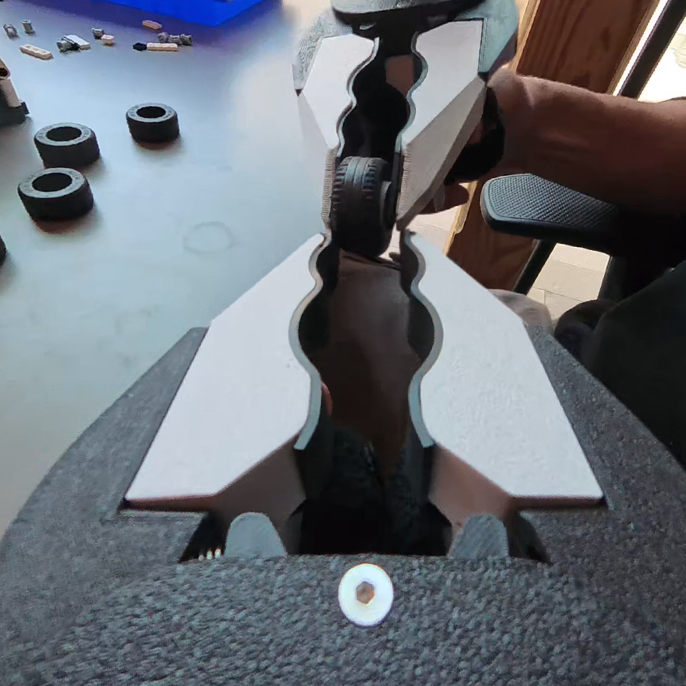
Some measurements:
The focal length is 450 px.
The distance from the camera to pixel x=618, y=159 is 286 millimetres.
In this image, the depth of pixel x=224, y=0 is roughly 393 millimetres.
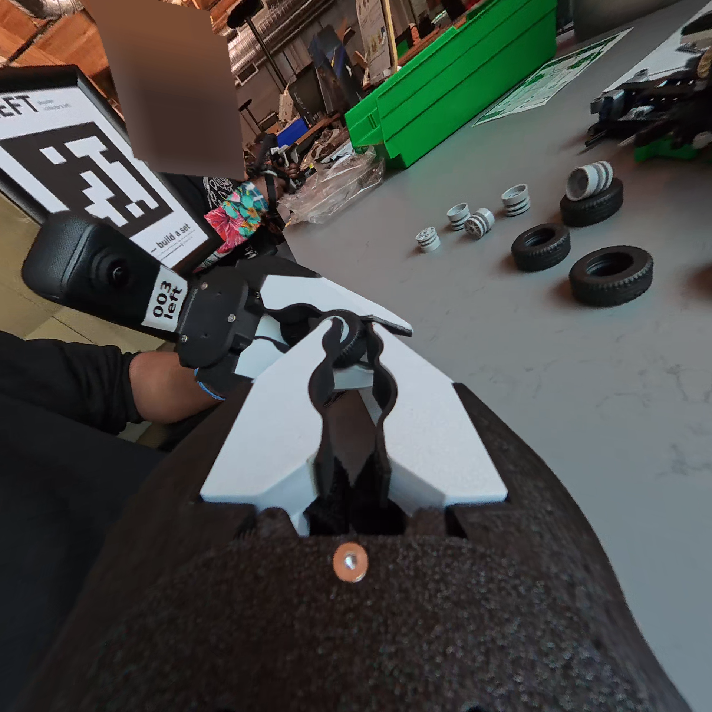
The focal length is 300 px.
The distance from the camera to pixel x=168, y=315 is 199 millimetres.
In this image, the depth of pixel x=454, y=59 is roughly 407 millimetres.
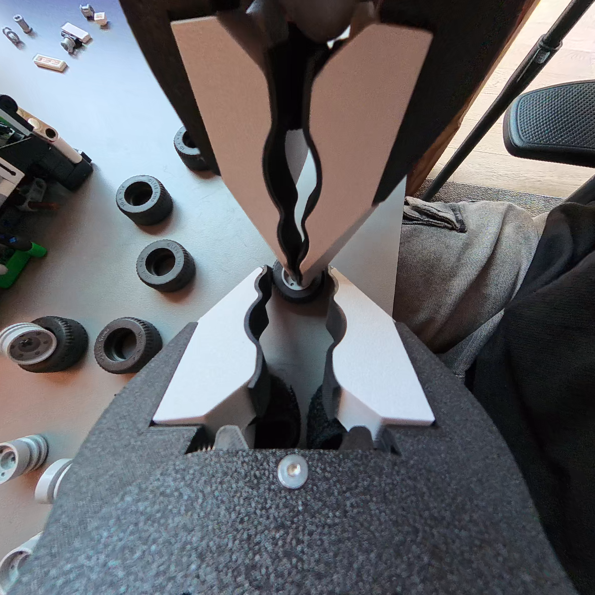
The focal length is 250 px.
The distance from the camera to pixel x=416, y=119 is 63 millimetres.
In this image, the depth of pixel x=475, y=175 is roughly 1011 millimetres.
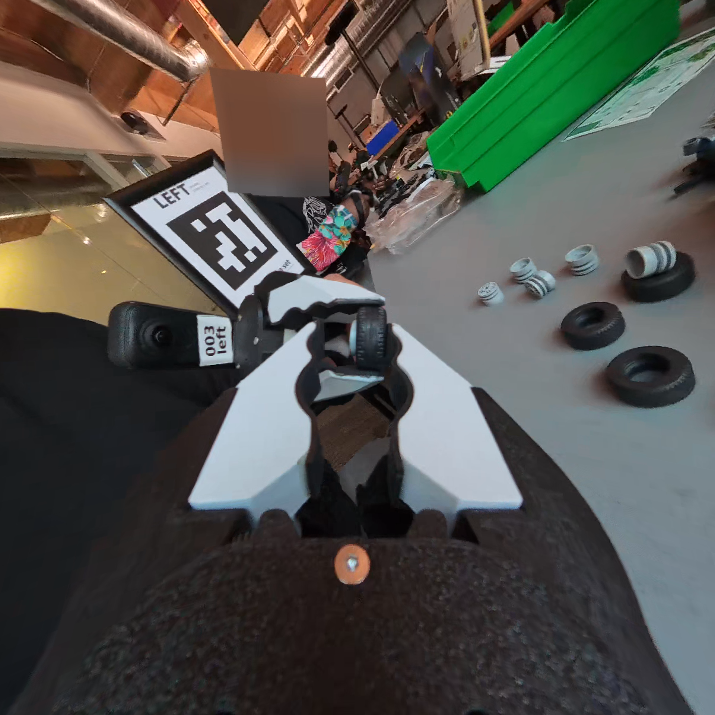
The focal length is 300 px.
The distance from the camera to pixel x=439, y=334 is 305 millimetres.
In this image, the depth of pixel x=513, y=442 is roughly 76 millimetres.
